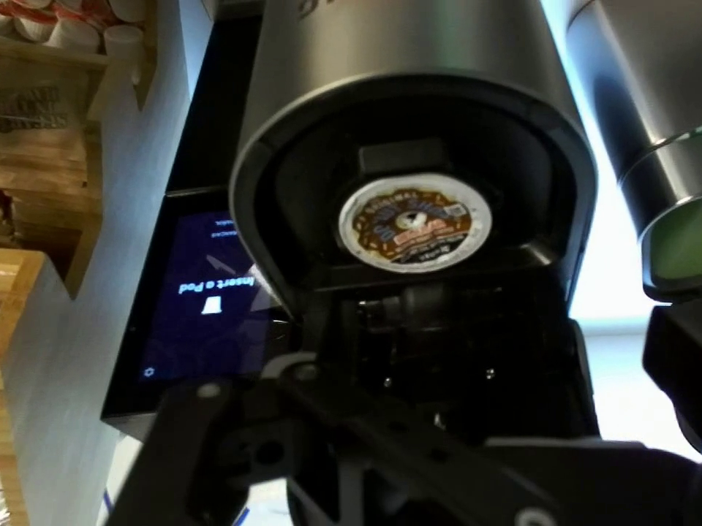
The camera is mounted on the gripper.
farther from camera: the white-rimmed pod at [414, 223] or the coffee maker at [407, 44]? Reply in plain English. That would be the white-rimmed pod.
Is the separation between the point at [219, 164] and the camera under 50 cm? Yes.
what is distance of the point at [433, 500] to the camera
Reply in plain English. The camera is 7.5 cm from the point at [433, 500].
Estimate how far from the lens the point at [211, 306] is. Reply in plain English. Its depth is about 25.4 cm.
